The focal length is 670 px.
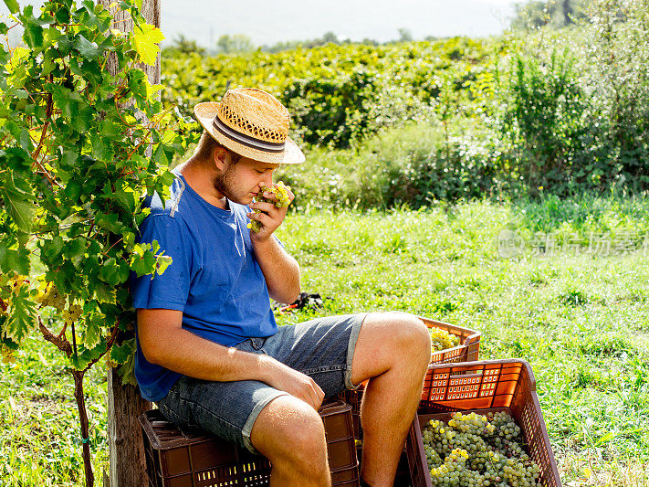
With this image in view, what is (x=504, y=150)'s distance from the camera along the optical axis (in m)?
8.14

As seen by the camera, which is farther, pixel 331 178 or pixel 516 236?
pixel 331 178

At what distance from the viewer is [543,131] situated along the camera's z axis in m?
7.90

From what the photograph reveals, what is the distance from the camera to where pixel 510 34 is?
865 centimetres

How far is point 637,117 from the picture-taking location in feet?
25.0

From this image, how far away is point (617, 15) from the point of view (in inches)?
313

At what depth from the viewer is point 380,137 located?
9528 mm

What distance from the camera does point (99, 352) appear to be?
235 centimetres

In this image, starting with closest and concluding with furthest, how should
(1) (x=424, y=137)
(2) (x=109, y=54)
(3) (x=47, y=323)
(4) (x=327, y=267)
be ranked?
(2) (x=109, y=54), (3) (x=47, y=323), (4) (x=327, y=267), (1) (x=424, y=137)

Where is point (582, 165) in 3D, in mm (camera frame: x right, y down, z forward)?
(3048, -916, 7859)

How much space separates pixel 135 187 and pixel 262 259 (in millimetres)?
699

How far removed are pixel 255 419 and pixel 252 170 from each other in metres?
0.94

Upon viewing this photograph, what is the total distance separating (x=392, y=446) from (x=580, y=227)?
4.61 meters

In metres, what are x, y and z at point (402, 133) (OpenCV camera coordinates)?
(1.03, -1.45, 8.88)

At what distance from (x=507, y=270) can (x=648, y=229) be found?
5.39 ft

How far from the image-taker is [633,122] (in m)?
7.69

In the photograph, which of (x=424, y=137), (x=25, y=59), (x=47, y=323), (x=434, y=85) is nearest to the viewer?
(x=25, y=59)

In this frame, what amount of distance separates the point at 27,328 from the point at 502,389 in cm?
185

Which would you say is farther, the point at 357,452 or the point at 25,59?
the point at 357,452

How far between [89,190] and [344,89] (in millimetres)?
10095

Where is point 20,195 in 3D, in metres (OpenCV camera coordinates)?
(-0.80, -0.13, 1.77)

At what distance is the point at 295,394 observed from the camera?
227 cm

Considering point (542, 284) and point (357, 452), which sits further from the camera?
point (542, 284)
